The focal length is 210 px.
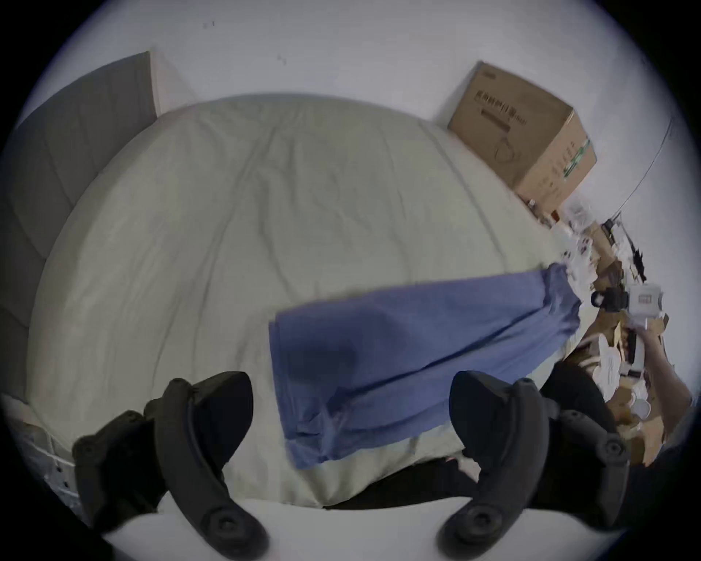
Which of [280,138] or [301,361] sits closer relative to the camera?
[301,361]

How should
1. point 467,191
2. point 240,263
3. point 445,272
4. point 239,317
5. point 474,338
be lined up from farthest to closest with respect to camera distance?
point 467,191
point 445,272
point 474,338
point 240,263
point 239,317

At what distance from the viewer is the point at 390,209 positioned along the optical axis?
0.32m

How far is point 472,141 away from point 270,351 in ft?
3.91

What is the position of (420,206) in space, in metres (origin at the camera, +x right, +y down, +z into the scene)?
(0.127, -0.137, 0.349)

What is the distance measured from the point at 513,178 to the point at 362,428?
3.230 ft

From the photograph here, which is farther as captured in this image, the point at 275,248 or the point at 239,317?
the point at 275,248

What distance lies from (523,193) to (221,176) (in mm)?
1061

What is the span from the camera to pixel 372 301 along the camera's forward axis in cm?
22.8

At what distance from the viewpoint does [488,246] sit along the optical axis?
0.35 metres

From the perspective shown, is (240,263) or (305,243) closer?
(240,263)

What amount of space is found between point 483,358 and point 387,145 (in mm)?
523

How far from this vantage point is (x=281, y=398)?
0.16m

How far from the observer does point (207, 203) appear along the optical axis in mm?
245

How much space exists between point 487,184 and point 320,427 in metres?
0.78

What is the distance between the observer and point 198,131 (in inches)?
13.95

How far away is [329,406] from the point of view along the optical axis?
170mm

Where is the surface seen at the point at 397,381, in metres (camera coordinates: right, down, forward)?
(0.047, 0.101, 0.192)

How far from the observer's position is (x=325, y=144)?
0.39m

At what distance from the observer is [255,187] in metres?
0.28

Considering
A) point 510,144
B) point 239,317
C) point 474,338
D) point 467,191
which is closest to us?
point 239,317

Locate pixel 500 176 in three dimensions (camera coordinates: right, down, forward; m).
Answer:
(0.652, -0.460, 0.676)

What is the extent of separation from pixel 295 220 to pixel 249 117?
1.579ft
